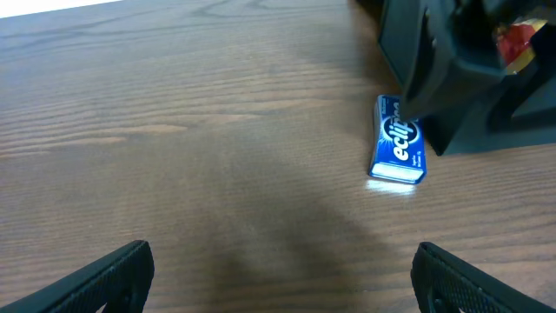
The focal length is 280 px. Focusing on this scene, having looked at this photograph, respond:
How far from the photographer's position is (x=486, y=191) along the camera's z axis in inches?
8.65

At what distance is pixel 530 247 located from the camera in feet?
0.632

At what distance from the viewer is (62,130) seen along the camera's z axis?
0.293 m

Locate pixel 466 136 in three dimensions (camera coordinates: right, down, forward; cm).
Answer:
(14.4, -1.6, 21.6)

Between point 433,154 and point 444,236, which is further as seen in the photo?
point 433,154

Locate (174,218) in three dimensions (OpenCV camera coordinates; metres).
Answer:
(-0.084, 0.049, 0.224)

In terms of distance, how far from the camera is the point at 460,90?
0.131 meters

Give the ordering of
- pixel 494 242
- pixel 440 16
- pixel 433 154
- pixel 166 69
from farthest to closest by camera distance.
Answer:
pixel 166 69
pixel 433 154
pixel 494 242
pixel 440 16

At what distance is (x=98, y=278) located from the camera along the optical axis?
0.226ft

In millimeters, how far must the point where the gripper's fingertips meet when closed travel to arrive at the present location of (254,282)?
110

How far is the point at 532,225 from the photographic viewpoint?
20.2 cm

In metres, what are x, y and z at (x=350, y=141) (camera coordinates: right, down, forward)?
(0.064, -0.015, 0.258)

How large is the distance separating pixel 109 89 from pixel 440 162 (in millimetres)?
359

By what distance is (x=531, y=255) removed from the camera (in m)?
0.190

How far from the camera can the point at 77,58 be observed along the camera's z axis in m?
0.377

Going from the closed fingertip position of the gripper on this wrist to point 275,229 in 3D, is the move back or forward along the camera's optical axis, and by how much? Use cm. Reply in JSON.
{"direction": "forward", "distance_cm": 11.7}

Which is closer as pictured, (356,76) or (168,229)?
(168,229)

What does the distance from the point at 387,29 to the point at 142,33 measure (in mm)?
335

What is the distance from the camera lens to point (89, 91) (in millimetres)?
330

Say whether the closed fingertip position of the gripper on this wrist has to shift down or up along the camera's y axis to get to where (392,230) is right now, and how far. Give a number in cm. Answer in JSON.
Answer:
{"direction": "down", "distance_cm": 2.0}

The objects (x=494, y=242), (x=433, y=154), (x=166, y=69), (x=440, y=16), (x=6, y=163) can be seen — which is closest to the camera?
(x=440, y=16)

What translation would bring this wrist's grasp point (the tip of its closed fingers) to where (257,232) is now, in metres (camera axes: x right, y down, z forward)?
(-0.016, 0.023, 0.117)

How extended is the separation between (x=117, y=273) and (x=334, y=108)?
245 mm

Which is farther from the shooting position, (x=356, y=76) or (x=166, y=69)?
(x=166, y=69)

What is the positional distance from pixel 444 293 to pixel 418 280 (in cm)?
1.4

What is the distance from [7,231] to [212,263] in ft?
0.574

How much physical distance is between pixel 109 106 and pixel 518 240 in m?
0.392
